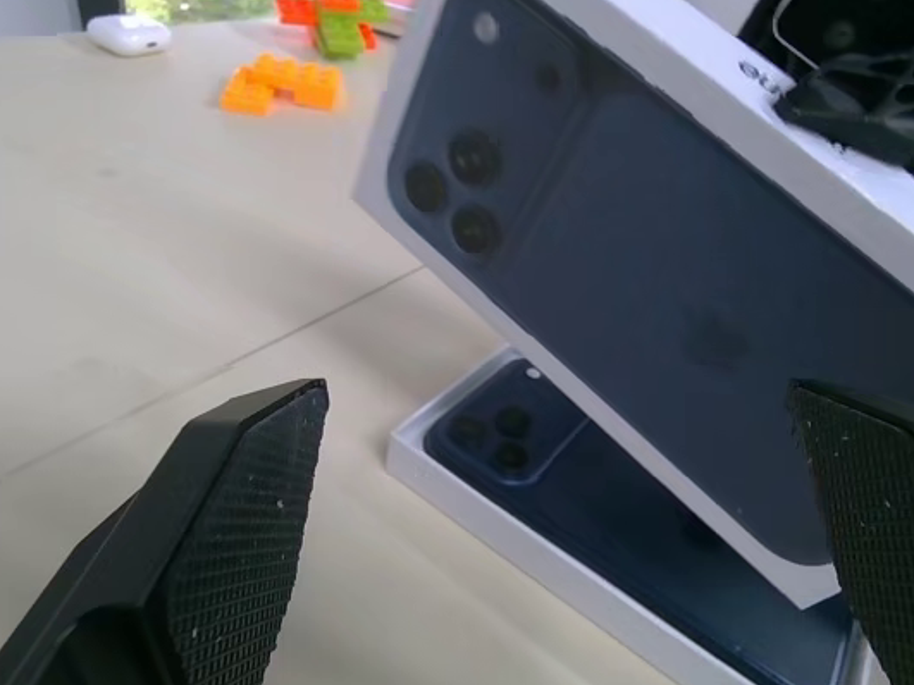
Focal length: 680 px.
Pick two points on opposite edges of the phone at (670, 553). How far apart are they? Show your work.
True size: about 15.5 cm
Edge pixels: (464, 398), (838, 679)
Apparent size = sqrt((838 - 464)^2 + (679 - 398)^2) = 468 px
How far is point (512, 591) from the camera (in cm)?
22.2
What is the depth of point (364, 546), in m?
0.221
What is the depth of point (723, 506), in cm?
18.8
